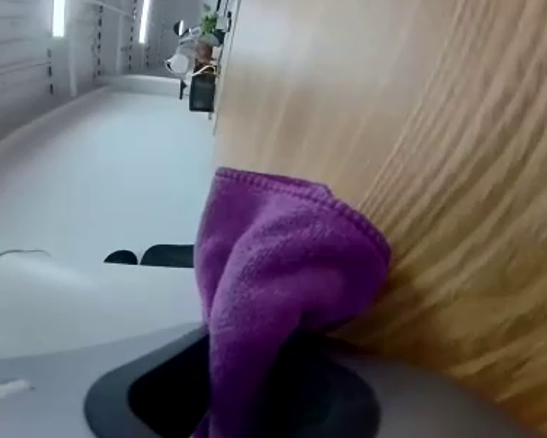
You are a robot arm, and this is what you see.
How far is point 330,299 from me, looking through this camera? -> 8.2 cm
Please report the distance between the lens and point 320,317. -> 8.7 cm
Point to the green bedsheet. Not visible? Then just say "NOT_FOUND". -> NOT_FOUND
